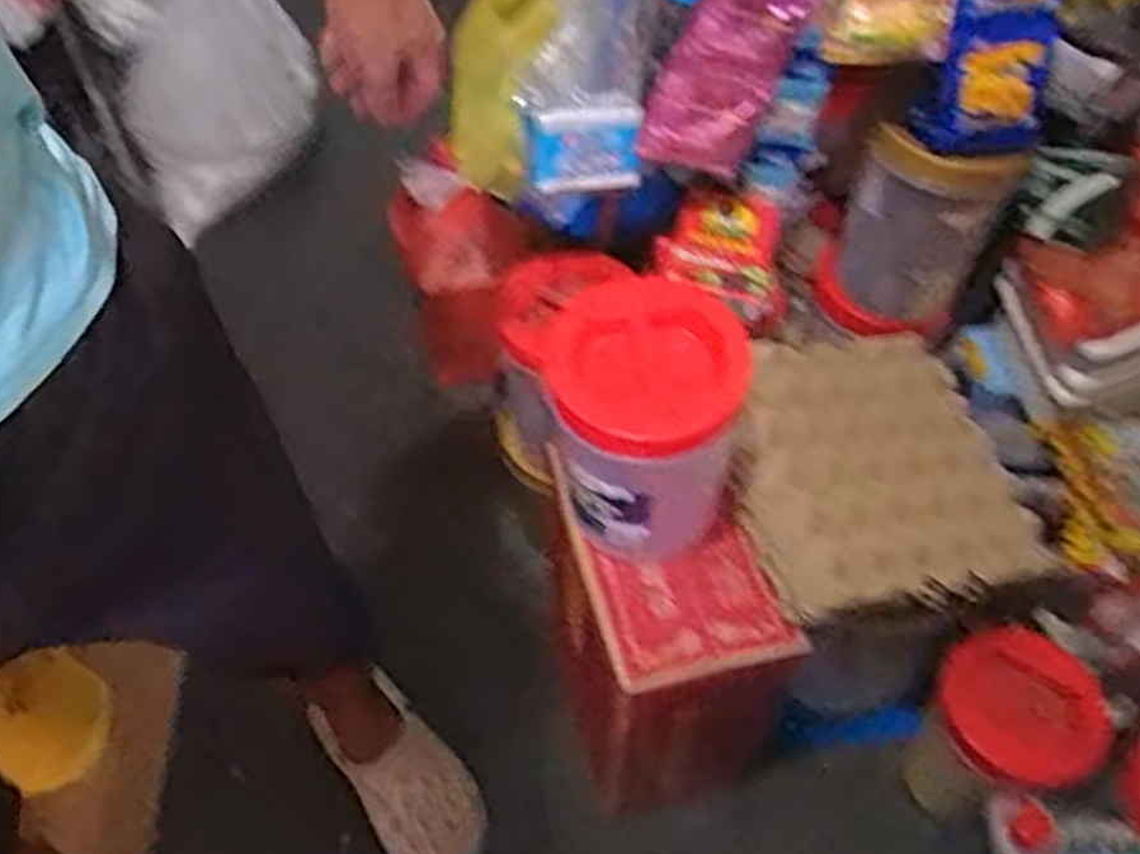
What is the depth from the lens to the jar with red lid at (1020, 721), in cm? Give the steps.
Edges: (911, 741), (1114, 739)
Real size parallel to the image plane: about 21.7 cm
Apparent size = sqrt((1114 - 911)^2 + (741 - 739)^2) = 203 px
Focal length: about 1000 px
Depth = focal length * real size / apparent size = 1000 * 21.7 / 203 = 106.9 cm
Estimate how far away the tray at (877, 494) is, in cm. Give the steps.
Edges: (747, 520), (1037, 522)
Real size parallel to the image plane: about 28.3 cm
Apparent size = sqrt((1037 - 747)^2 + (522 - 520)^2) = 290 px
Depth = focal length * real size / apparent size = 1000 * 28.3 / 290 = 97.6 cm
